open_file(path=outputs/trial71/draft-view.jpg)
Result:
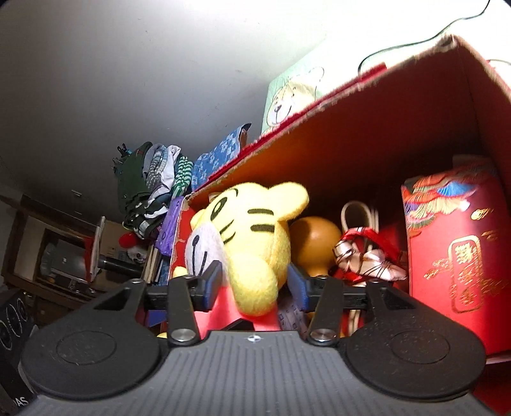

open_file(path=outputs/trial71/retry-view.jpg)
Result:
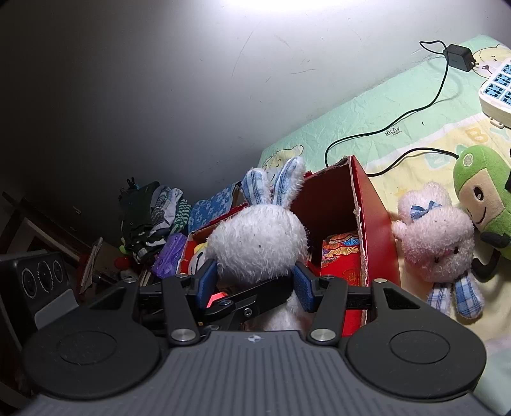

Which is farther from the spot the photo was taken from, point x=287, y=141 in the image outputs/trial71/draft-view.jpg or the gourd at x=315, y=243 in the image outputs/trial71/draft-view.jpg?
gourd at x=315, y=243 in the image outputs/trial71/draft-view.jpg
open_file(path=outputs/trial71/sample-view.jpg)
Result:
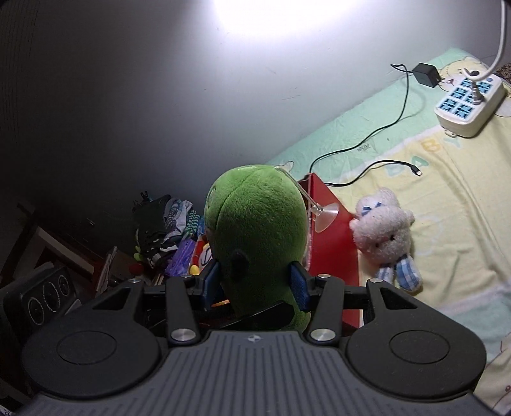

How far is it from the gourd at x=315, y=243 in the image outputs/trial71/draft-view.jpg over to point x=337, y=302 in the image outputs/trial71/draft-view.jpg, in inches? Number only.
5.1
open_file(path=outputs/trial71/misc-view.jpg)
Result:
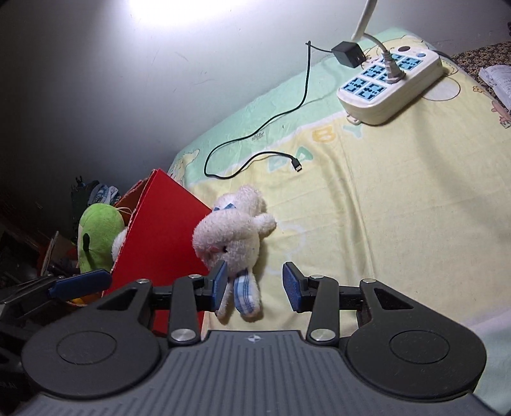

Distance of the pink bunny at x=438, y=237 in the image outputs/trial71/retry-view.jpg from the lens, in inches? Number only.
6.6
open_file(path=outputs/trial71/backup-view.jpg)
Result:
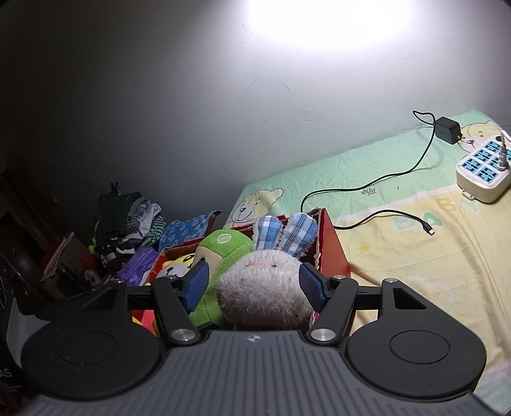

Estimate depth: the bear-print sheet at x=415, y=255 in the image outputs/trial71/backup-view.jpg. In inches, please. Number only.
11.0
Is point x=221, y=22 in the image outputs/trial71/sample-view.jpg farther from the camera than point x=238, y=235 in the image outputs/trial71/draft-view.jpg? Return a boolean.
True
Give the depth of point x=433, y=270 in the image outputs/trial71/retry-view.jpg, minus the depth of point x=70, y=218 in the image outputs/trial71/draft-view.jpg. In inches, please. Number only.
-66.7
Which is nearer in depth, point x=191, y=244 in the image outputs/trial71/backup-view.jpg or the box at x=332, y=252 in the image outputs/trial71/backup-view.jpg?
box at x=332, y=252 in the image outputs/trial71/backup-view.jpg
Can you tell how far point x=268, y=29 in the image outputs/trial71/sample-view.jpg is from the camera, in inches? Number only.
19.4
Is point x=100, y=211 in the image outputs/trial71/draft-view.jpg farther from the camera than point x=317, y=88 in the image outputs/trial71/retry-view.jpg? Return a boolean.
True
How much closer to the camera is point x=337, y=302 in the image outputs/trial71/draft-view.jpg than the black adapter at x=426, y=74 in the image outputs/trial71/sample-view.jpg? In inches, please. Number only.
11.4
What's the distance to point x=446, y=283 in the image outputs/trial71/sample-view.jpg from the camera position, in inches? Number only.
8.2
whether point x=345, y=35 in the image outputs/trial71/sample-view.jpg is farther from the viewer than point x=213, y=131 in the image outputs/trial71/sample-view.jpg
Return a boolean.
False
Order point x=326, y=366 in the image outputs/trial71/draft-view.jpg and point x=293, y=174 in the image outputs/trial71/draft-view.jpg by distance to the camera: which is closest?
point x=326, y=366 in the image outputs/trial71/draft-view.jpg
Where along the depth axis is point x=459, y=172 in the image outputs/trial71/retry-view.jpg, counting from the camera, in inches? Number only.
7.0
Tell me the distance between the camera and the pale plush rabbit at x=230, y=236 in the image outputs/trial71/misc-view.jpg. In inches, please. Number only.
9.5
